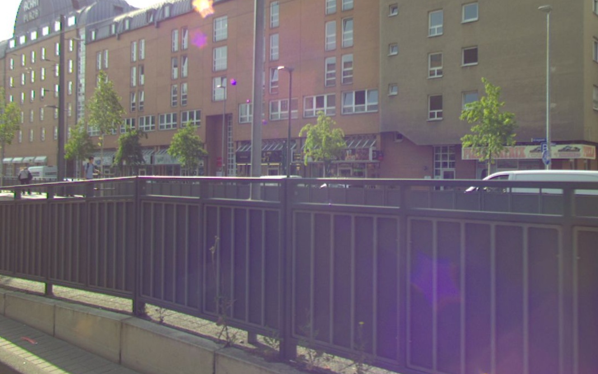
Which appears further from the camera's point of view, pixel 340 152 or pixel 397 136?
pixel 397 136

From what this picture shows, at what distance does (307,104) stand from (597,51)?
2110 centimetres

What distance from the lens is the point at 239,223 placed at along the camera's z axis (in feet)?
53.1

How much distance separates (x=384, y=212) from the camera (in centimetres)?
1579

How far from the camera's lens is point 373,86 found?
40.2 metres

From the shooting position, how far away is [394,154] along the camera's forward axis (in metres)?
39.9

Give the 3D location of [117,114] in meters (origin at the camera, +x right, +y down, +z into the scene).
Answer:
(-8.46, -3.28, 25.86)

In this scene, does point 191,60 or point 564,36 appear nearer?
point 564,36

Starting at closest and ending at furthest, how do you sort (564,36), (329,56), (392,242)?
1. (392,242)
2. (564,36)
3. (329,56)

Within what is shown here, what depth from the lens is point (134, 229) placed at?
16.1 m

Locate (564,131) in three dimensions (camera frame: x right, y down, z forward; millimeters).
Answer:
(14717, -3020, 30972)

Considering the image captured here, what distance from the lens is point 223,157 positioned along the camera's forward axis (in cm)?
4352

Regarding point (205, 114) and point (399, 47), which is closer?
point (399, 47)

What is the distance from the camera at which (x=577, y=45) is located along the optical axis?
30520mm

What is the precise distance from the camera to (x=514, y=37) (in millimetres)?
32698

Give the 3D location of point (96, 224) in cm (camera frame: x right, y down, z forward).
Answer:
(-650, 115, 1793)

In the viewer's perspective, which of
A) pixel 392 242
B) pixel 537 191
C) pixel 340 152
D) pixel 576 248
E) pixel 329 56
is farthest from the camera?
pixel 329 56

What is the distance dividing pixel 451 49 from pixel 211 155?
26464 mm

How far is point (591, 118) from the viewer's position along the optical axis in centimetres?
3140

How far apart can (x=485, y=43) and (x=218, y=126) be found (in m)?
27.7

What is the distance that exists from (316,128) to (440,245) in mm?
24015

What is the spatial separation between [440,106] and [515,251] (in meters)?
29.3

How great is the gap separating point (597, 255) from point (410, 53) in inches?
1151
